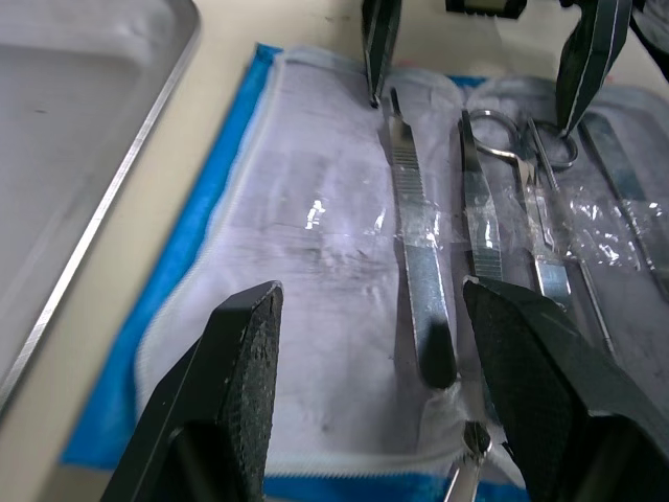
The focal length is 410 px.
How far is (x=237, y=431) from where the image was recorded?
0.062 m

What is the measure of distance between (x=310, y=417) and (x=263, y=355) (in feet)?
0.088

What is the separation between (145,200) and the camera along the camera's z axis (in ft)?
0.437

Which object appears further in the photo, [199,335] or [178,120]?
[178,120]

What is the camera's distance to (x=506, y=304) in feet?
0.256

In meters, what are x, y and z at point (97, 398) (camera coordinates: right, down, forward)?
(-0.057, 0.035, 0.096)

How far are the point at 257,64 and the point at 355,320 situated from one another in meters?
0.123

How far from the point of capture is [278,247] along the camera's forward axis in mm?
121

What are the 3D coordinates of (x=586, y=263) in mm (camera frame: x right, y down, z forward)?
(77, 4, 125)

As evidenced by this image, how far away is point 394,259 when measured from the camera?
0.121 m

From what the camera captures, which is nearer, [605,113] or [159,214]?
[159,214]

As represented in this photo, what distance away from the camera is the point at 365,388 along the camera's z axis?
99 millimetres

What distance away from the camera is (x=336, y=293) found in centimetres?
11.4

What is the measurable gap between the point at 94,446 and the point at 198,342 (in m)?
0.047

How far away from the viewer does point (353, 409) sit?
0.315 ft

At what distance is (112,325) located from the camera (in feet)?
0.357

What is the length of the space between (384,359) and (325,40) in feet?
0.517

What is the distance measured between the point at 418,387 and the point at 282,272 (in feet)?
0.157

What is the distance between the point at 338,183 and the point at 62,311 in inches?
3.50

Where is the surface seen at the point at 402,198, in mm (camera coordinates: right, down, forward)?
(22, -17, 135)

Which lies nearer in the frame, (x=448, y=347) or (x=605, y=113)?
(x=448, y=347)
